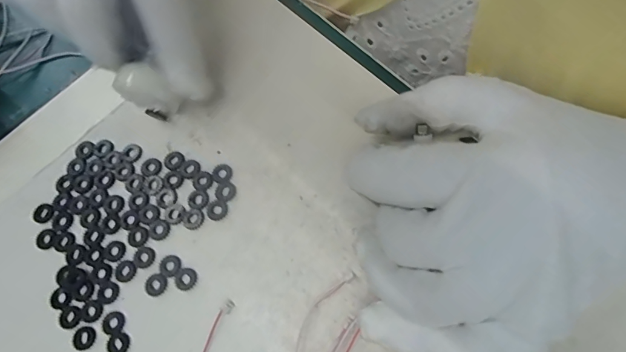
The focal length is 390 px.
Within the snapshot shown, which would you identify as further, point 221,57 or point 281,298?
point 221,57

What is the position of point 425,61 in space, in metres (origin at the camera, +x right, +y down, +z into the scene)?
(0.067, -0.068, 0.228)

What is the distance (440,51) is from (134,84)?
161 mm

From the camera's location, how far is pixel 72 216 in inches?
8.44

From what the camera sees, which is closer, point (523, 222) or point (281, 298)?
point (523, 222)

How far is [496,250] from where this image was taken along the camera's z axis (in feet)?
0.425

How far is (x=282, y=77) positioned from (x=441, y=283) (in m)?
0.142

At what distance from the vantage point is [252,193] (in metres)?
0.205

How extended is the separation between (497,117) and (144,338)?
0.604 feet

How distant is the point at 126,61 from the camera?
8.09 inches

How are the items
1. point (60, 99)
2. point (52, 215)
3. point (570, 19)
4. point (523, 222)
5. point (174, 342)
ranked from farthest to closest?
point (60, 99)
point (52, 215)
point (174, 342)
point (570, 19)
point (523, 222)

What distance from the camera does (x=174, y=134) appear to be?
22.2 centimetres

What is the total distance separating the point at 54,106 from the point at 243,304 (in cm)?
16.4

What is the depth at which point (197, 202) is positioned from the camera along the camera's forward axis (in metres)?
0.207

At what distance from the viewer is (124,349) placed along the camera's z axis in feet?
0.617

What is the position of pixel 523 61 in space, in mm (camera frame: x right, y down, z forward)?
(101, -55, 181)

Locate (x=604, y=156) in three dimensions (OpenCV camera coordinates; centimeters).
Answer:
(10.4, -0.7, 13.3)

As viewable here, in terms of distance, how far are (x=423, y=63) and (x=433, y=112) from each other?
0.090 meters

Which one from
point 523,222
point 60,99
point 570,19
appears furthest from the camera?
point 60,99

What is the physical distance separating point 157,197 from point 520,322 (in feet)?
0.579

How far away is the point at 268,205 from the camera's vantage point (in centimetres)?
20.1

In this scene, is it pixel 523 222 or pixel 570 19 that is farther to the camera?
pixel 570 19

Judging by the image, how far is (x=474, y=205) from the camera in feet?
0.425
